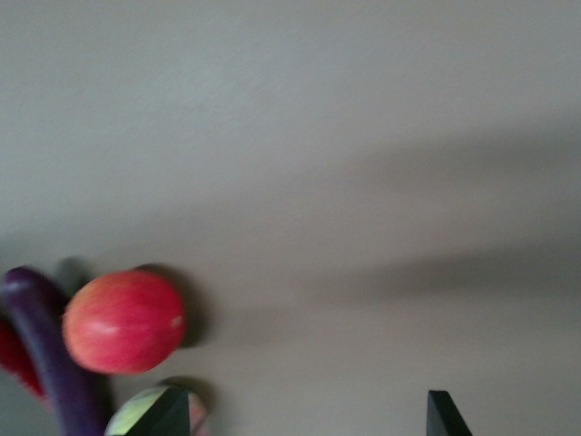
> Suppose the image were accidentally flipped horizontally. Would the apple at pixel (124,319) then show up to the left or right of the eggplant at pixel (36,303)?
left
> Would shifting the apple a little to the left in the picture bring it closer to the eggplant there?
yes
